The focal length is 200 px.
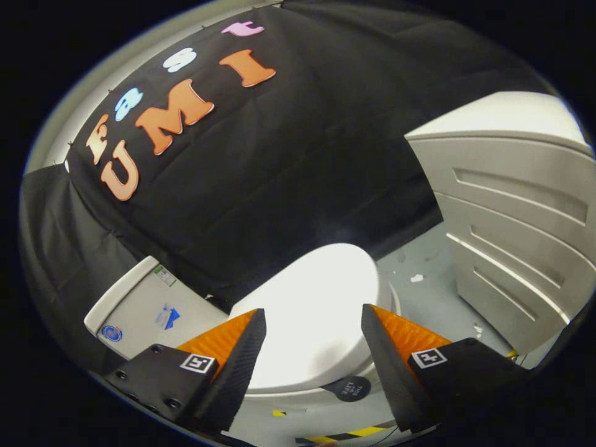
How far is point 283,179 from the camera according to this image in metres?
0.941

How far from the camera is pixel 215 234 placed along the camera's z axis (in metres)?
1.035

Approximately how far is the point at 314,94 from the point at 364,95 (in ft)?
0.836

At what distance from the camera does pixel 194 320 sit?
45.5 cm

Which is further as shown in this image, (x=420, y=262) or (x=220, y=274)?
(x=220, y=274)

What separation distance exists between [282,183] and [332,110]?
1.569ft

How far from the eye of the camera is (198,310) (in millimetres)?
500

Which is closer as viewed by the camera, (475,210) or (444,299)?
(475,210)

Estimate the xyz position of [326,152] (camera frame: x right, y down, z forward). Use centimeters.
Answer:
(13.1, -38.7, 90.4)

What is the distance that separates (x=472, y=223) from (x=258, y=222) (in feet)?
2.983

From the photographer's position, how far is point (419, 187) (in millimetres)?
992

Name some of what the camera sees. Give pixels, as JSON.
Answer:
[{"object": "tank", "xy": [145, 304]}, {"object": "closed toilet lid", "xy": [313, 311]}]

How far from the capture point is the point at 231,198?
963 millimetres

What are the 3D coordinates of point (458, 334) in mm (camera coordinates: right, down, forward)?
(480, 385, 375)

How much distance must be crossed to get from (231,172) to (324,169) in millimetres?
441

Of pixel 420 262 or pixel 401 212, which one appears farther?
pixel 401 212

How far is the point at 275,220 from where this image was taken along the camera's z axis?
101.9 centimetres

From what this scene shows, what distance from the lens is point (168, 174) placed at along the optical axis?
873mm
